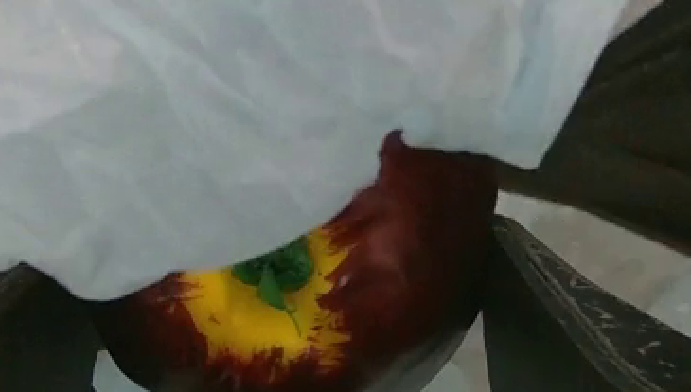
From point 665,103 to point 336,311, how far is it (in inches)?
3.26

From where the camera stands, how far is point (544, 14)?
0.382 feet

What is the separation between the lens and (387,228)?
0.12 meters

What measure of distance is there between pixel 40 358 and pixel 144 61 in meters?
0.04

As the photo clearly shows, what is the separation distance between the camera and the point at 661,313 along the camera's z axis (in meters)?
0.26

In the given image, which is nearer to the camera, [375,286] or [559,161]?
[375,286]

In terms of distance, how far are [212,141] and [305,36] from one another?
1.9 centimetres

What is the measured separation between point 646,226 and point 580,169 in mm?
21

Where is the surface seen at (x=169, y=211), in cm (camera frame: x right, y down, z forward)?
(-2.5, 0.2, 11.4)

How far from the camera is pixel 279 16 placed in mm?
111

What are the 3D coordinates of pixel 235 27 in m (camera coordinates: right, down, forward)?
(-0.015, -0.023, 0.110)

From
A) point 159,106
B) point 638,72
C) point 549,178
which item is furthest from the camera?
point 549,178

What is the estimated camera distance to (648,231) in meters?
0.19

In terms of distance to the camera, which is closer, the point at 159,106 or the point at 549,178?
the point at 159,106

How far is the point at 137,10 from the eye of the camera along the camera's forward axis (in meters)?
0.11

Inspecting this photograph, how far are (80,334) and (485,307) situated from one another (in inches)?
2.56

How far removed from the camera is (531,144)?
0.419 ft

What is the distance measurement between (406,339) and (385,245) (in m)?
0.01

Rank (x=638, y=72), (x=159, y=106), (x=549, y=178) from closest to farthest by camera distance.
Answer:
(x=159, y=106)
(x=638, y=72)
(x=549, y=178)

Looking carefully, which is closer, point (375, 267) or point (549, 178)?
point (375, 267)

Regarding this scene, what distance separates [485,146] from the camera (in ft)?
0.42

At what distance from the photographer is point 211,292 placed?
0.389 ft

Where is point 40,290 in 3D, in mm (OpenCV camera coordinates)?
(-40, 12, 106)
